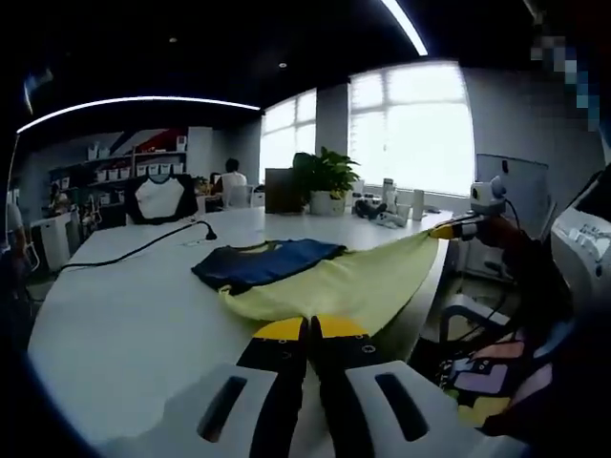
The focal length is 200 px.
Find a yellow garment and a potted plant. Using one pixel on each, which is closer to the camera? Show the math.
Yellow garment: pixel (321, 288), depth ~ 27.4 cm
Potted plant: pixel (326, 176), depth ~ 102.3 cm
Comparison: 27.4 < 102.3
Answer: yellow garment
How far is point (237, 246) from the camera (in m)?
0.524
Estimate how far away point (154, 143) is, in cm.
346.3
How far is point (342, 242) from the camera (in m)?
0.585
